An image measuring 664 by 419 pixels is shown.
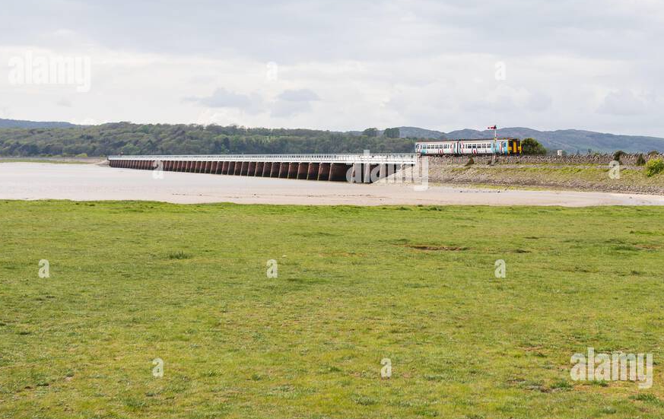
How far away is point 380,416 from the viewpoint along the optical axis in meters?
9.73

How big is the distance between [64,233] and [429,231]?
14991mm

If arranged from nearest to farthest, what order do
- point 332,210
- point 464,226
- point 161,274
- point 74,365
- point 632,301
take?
point 74,365, point 632,301, point 161,274, point 464,226, point 332,210

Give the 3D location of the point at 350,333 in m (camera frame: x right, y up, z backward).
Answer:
(0.34, -2.31, -14.77)

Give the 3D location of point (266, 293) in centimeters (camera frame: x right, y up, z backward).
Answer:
(-155, -200, -1907)

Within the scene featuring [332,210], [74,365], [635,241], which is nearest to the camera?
[74,365]

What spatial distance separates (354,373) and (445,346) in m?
2.49

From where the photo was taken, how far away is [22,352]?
13162 mm

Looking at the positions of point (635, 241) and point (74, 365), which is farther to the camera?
point (635, 241)

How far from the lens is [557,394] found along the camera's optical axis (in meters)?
10.8

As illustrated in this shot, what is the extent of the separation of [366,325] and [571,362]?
4.23 m

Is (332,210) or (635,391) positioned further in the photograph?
(332,210)

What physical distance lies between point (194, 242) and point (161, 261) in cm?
481

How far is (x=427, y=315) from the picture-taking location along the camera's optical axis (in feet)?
53.9

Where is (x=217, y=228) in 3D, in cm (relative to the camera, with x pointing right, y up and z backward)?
(-496, -82, -3478)

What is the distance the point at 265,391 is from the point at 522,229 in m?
27.1

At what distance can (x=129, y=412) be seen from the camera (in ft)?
32.9

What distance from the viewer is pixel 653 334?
14.6 meters

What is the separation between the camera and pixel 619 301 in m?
18.2

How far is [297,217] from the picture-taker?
42.4 m

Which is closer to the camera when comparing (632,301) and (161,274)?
(632,301)

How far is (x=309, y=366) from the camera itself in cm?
1236

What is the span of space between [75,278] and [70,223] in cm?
1574
